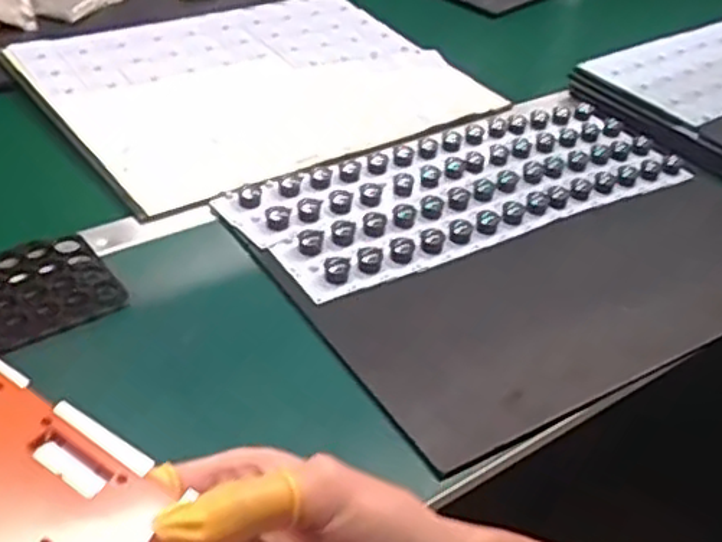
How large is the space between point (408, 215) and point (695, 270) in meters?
0.276

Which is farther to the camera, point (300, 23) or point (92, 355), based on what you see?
point (300, 23)

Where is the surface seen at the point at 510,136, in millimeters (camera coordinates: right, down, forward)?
(163, -147, 910)

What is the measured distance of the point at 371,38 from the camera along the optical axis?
106.8 cm

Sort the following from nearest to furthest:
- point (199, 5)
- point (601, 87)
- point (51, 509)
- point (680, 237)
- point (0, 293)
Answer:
point (51, 509) < point (0, 293) < point (680, 237) < point (601, 87) < point (199, 5)

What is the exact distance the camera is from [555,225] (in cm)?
81.1

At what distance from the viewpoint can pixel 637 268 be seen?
30.39 inches

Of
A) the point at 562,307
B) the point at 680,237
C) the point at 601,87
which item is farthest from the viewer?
the point at 601,87

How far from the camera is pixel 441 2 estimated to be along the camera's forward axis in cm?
127.4

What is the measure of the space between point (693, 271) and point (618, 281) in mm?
88

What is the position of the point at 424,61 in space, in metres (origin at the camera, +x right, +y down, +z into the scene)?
(0.079, -0.263, 1.047)

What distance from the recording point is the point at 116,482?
29.0 centimetres

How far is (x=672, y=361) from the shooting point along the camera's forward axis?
68.5 cm

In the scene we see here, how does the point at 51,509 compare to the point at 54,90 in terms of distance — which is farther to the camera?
the point at 54,90

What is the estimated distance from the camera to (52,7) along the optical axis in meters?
1.030

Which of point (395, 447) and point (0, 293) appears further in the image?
point (0, 293)

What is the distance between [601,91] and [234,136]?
44.2 centimetres

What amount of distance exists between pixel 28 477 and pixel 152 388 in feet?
1.354

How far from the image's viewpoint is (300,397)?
0.658 m

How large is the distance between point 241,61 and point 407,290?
42.2 centimetres

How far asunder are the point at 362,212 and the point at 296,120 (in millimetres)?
293

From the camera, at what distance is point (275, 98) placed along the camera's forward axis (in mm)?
1003

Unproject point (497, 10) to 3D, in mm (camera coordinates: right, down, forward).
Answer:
(209, -398, 1278)
